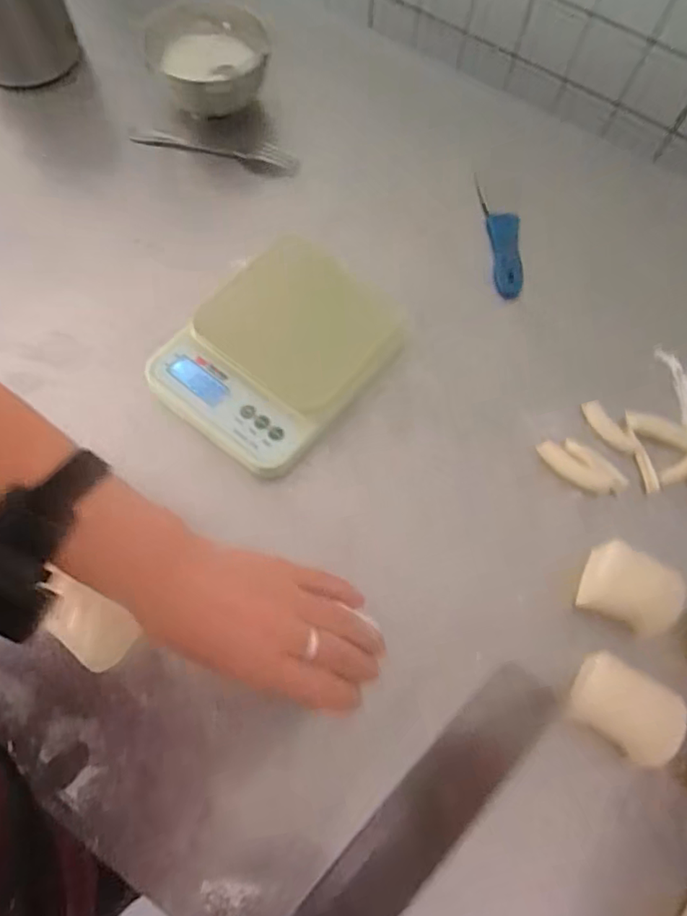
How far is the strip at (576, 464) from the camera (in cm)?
44.6
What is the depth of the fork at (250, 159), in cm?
57.5
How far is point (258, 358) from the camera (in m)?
0.458
